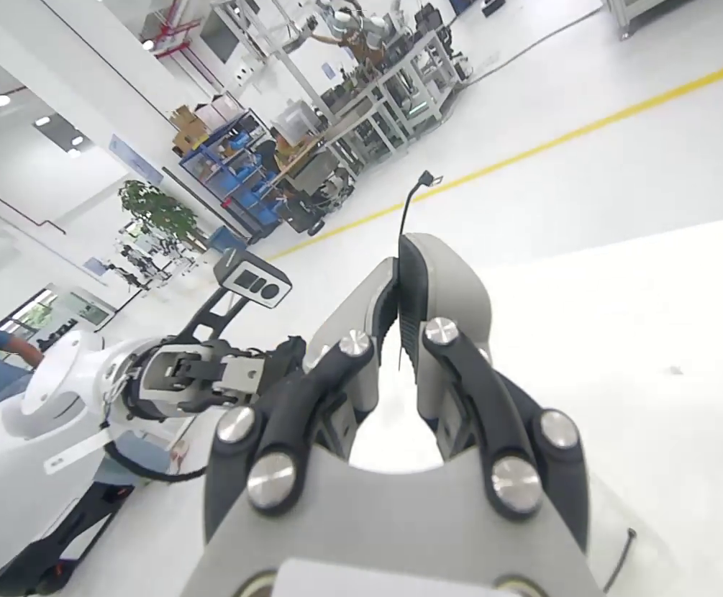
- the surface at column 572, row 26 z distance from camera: 265 centimeters.
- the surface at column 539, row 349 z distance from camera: 37 centimeters.
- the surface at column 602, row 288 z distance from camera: 35 centimeters.
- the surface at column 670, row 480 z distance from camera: 24 centimeters.
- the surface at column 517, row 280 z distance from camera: 45 centimeters.
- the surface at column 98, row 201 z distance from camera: 596 centimeters.
